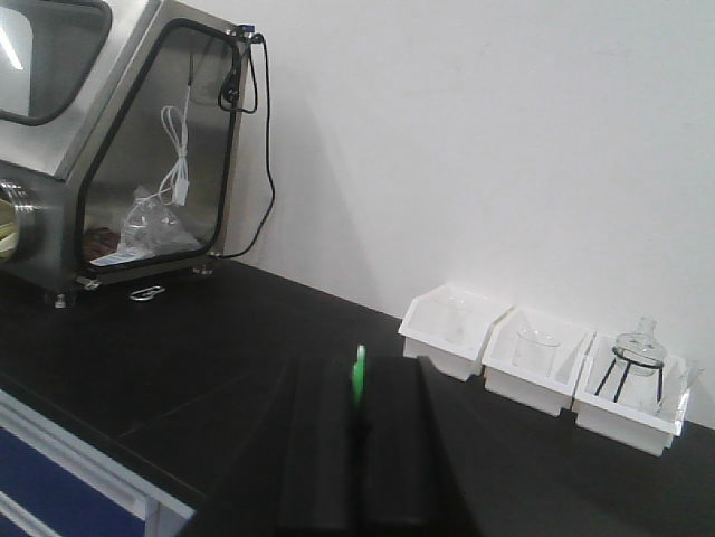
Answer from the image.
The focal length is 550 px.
Question: How far from the point at (279, 124) is the point at (210, 197)? (Unit: metres)
Answer: 0.262 m

Question: what is distance of the point at (488, 206) to the camera
(Unit: metres)
Answer: 1.150 m

Question: Estimate the distance between the camera and the point at (566, 232). (Unit: metres)
Answer: 1.085 m

Question: How far away from the viewer does the point at (279, 124) sit? (Unit: metres)
Answer: 1.370 m

Question: Find the distance between the point at (401, 445) and the point at (205, 378). (Unit: metres)
Answer: 0.800 m

Question: Please verify whether the lens is less than 0.05 m from the point at (401, 445). Yes or no?
Answer: No

Question: Looking at this photo, what's the depth of the point at (210, 197)? (Unit: metres)
Answer: 1.261 m

